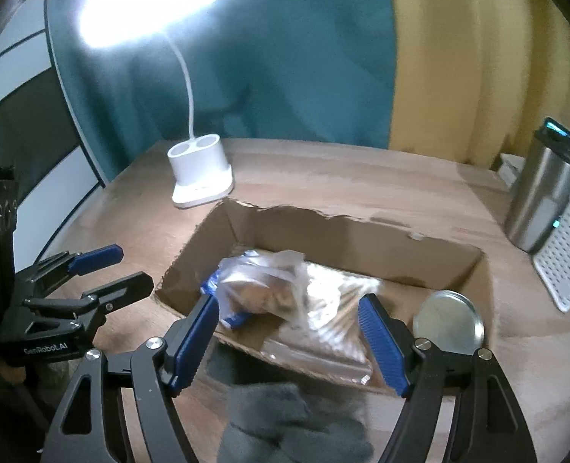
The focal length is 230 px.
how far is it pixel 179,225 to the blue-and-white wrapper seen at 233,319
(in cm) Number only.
18.9
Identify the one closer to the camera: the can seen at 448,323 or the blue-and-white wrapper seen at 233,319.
can
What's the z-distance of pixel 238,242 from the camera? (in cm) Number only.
26.2
